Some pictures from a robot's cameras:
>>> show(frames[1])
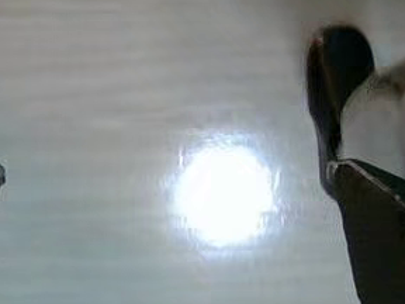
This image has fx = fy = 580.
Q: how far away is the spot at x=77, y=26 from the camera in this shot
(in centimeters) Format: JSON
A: {"result_cm": 61.3}
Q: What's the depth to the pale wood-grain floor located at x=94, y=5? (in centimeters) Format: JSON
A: {"result_cm": 60.6}
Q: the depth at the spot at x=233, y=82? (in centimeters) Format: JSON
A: {"result_cm": 63.6}
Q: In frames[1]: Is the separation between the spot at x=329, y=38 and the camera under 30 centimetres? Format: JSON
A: {"result": false}
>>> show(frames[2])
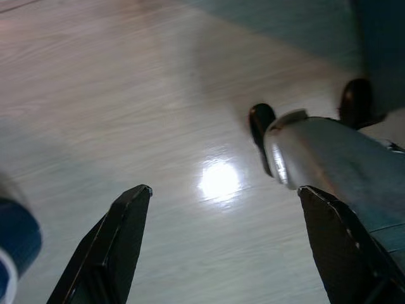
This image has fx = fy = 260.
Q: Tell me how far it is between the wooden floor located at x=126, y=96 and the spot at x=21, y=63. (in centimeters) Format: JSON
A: {"result_cm": 24.5}
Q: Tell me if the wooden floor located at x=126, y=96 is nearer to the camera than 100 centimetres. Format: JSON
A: {"result": true}
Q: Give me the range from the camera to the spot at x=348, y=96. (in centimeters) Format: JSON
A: {"result_cm": 65.4}
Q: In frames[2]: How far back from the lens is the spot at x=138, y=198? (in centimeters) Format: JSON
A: {"result_cm": 9.7}
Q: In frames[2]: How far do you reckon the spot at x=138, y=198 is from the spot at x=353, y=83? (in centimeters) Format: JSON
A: {"result_cm": 71.4}
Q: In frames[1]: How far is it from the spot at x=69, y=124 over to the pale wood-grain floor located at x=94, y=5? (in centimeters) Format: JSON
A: {"result_cm": 14.0}
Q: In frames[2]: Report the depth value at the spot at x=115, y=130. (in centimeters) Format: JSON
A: {"result_cm": 62.6}
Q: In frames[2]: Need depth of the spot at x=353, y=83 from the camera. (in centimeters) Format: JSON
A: {"result_cm": 65.3}
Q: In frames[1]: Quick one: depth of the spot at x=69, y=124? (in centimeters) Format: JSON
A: {"result_cm": 64.6}
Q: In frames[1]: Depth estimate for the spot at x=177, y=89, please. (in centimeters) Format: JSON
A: {"result_cm": 63.6}
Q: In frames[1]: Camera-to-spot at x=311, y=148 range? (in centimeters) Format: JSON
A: {"result_cm": 66.3}
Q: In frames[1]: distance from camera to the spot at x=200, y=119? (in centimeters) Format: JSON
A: {"result_cm": 64.7}
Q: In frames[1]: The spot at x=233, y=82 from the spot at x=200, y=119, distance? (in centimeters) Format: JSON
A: {"result_cm": 5.5}
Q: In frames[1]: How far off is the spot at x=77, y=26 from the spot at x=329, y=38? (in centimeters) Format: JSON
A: {"result_cm": 27.0}
